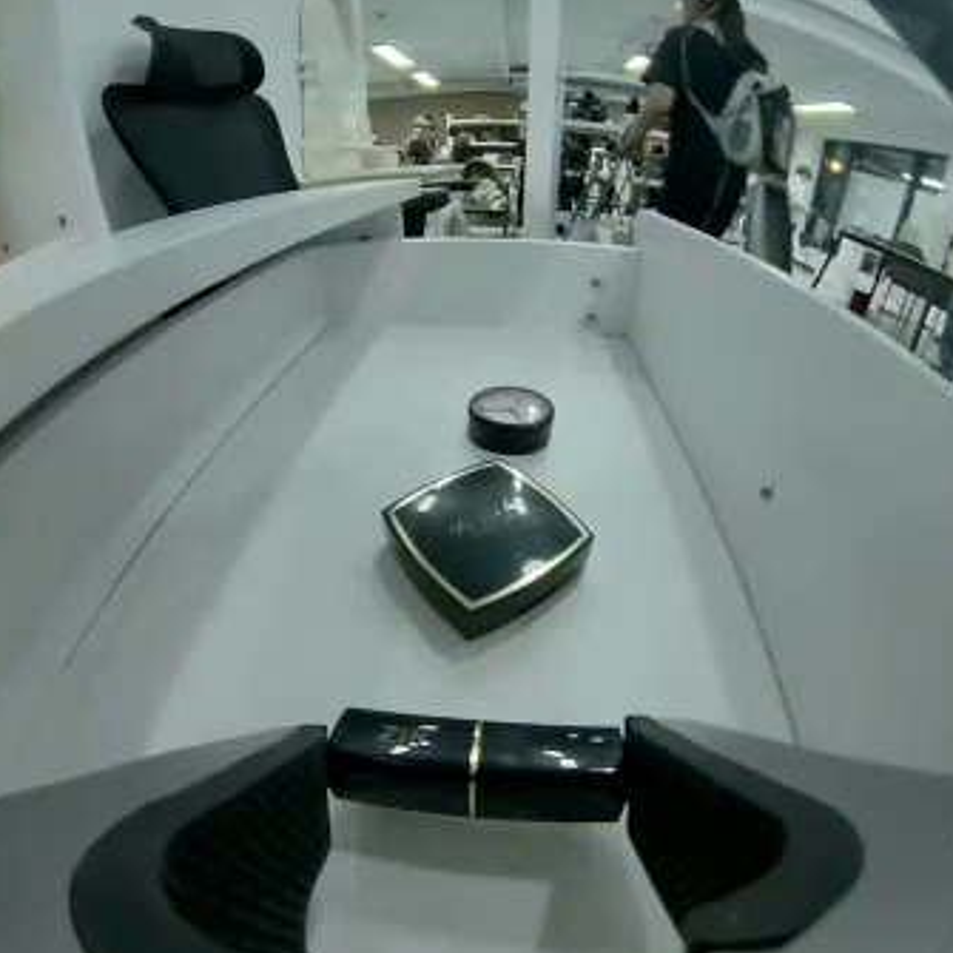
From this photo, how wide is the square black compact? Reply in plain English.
Looks like 6.9 cm.
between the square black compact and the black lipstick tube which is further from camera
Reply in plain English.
The square black compact.
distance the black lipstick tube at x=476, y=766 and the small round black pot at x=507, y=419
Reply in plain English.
It comes to 17.5 cm.
